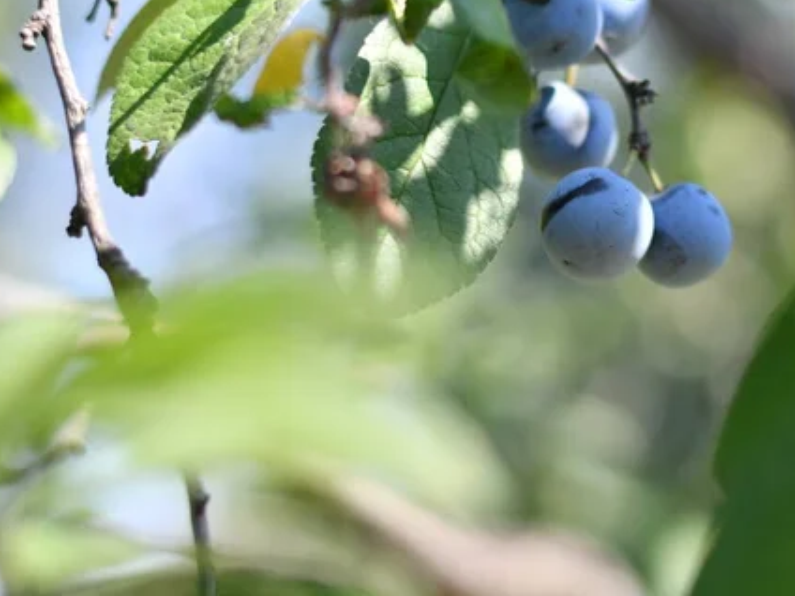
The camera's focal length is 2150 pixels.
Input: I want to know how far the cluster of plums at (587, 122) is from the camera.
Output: 0.462 meters
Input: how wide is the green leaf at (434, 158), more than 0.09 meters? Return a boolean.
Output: False
